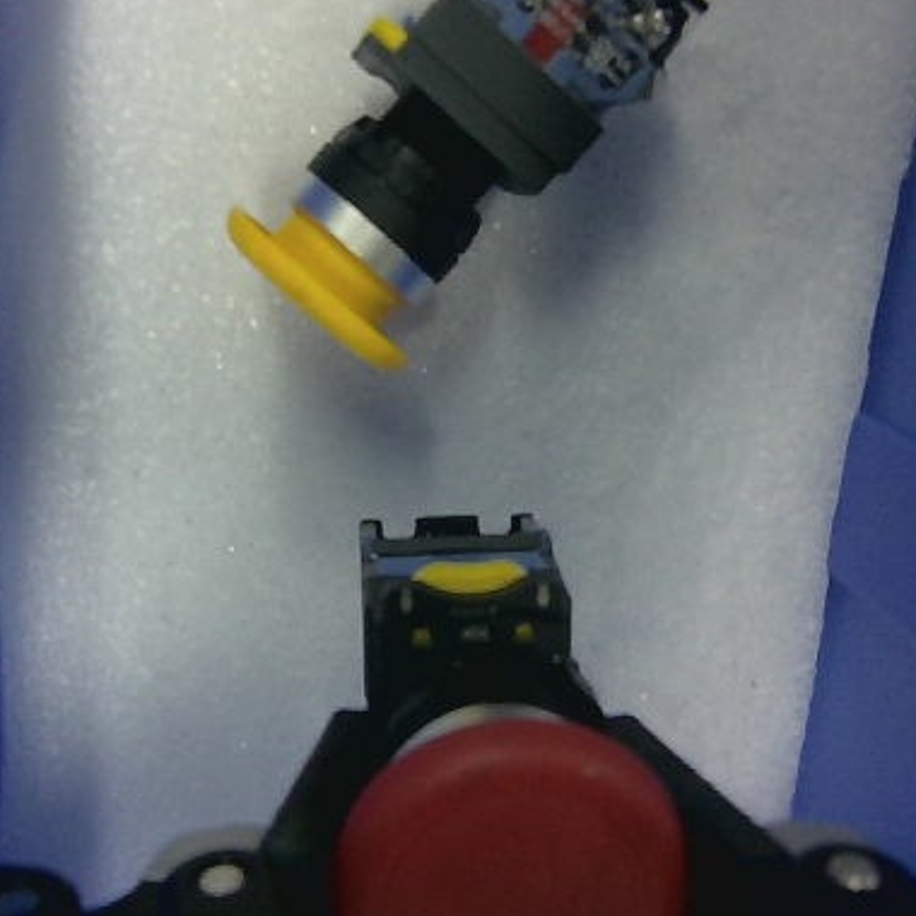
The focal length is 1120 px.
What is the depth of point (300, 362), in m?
0.209
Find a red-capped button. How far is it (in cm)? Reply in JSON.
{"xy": [519, 832], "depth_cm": 10.6}
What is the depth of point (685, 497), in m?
0.216
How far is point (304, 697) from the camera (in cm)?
22.0
